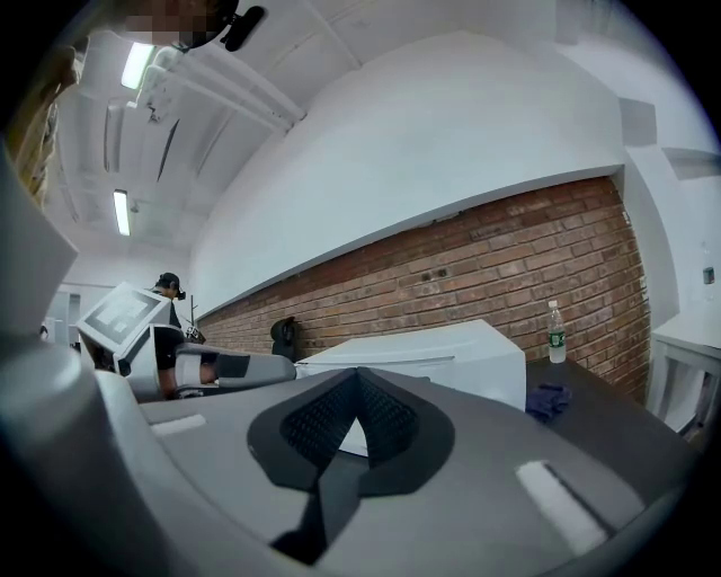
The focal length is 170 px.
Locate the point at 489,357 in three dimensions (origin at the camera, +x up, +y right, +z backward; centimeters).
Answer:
(-9.8, 17.6, -19.0)

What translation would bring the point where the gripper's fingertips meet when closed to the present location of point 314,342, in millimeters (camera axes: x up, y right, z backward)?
(-302, -285, -927)

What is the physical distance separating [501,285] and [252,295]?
6.041 ft

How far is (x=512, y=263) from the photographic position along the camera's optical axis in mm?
544

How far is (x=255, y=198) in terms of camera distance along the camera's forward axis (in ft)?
4.325

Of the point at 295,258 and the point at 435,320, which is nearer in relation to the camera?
the point at 435,320

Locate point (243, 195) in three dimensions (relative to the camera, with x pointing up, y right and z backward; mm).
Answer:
(971, -1248, -1480)

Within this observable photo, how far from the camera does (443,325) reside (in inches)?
26.56

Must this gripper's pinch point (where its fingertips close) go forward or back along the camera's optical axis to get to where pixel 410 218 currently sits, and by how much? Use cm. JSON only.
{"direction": "forward", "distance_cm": 53.0}

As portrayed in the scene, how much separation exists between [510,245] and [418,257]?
1.307ft

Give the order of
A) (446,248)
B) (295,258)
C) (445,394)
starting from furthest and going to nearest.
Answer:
(295,258) > (446,248) > (445,394)

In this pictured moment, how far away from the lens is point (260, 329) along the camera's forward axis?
1.380m

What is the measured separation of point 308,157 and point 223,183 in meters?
1.892

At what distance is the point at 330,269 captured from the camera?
0.990 m

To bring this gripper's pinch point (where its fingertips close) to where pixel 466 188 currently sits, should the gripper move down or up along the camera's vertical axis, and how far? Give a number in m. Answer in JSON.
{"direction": "up", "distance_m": 0.418}

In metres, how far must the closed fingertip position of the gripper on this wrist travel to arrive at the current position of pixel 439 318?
0.679

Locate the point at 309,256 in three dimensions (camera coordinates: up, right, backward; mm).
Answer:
(164, -282, -900)

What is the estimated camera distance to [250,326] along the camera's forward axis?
148.4 cm

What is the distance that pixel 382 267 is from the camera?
827 millimetres

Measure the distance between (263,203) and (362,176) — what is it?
0.961 m

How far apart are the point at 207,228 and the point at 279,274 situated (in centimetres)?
257.7

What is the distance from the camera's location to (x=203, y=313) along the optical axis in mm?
2126

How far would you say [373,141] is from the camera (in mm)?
732

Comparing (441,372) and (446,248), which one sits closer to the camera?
(441,372)

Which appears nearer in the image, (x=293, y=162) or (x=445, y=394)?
(x=445, y=394)

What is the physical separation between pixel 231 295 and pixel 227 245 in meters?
0.617

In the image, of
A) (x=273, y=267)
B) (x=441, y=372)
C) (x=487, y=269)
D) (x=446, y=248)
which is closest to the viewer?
(x=441, y=372)
